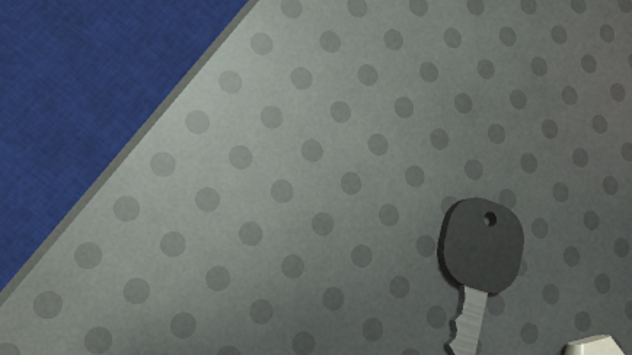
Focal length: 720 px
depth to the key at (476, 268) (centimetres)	19
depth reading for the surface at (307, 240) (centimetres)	18
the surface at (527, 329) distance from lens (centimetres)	19
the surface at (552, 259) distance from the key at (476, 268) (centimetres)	3
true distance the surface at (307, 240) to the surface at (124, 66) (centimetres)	82
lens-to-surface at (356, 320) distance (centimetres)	18
